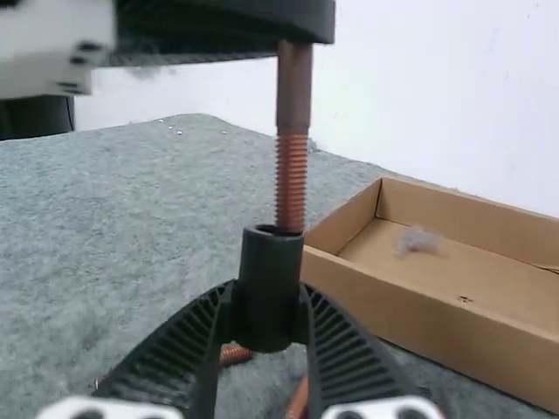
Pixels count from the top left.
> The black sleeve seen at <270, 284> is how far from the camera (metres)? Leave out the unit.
0.109
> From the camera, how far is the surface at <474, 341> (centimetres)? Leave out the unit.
18.7
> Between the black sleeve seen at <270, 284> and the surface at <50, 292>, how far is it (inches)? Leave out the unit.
7.9
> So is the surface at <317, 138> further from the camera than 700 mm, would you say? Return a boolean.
false
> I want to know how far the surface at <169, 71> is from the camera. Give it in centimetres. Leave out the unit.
70.1
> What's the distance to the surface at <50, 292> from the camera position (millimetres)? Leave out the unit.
245
